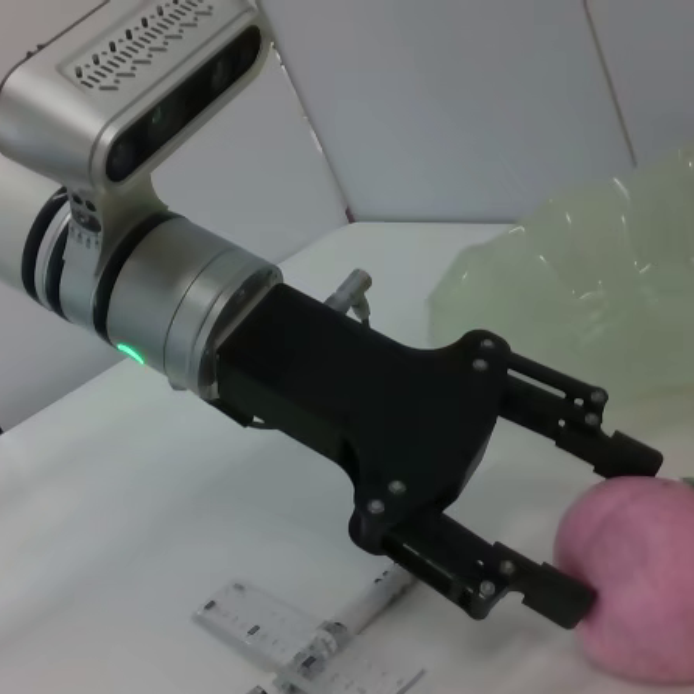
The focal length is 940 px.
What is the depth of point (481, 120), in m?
0.715
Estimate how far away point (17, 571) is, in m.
0.576
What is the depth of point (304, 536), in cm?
47.0
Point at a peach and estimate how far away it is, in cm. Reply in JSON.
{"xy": [674, 599], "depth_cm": 27.8}
